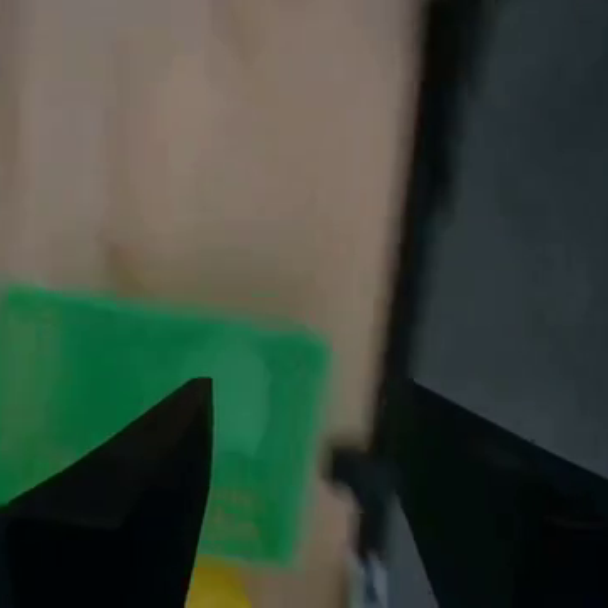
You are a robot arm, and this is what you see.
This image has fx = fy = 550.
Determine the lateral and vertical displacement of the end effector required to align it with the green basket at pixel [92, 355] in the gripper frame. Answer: 100 mm to the left, then 70 mm down
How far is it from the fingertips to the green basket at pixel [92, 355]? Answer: 212 mm
